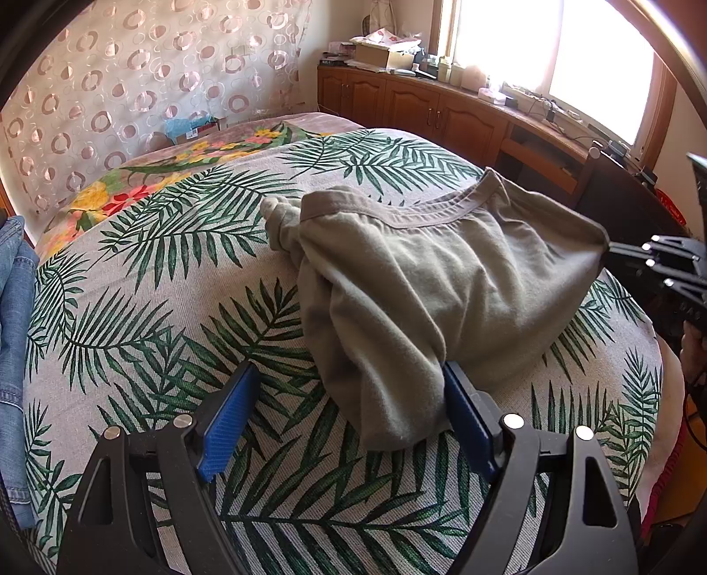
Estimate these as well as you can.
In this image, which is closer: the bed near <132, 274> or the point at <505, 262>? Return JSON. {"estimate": "point at <505, 262>"}
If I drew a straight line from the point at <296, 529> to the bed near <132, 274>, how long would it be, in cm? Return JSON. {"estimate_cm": 19.6}
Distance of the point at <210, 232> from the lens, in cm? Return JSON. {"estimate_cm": 18.6}
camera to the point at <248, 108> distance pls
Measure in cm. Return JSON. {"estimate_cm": 148.6}
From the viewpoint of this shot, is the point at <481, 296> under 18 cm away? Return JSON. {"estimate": true}
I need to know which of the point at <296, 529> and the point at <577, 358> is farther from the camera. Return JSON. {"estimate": "point at <577, 358>"}
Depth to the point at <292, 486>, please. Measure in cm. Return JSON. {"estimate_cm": 9.4}
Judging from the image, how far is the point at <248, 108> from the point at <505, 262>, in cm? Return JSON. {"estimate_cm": 203.8}
